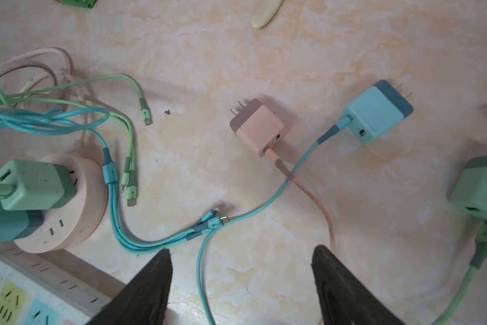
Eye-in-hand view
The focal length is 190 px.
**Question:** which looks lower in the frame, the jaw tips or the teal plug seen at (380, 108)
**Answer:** the jaw tips

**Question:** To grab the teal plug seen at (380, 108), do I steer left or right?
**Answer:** right

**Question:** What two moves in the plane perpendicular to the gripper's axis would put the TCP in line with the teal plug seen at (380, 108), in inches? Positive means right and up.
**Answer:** [5.2, 1.5]

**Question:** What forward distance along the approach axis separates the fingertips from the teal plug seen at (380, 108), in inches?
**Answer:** 4.4

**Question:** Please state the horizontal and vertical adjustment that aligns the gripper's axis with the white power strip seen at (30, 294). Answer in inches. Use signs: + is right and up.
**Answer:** [-8.2, -4.6]

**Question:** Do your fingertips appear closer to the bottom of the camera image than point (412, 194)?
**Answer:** yes

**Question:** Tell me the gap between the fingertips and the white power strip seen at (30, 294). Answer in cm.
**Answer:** 24.3

